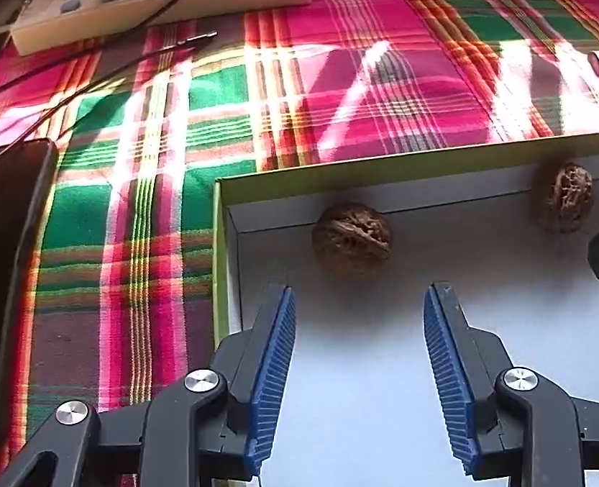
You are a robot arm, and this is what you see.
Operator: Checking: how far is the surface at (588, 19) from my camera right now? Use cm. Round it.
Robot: 28 cm
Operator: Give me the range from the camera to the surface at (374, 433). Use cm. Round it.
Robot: 14 cm
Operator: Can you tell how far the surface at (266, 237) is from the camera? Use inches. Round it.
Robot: 7 in
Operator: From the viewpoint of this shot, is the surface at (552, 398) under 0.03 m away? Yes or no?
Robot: no
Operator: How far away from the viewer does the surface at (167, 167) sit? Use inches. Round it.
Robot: 8 in
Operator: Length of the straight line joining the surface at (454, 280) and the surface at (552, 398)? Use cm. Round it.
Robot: 10 cm
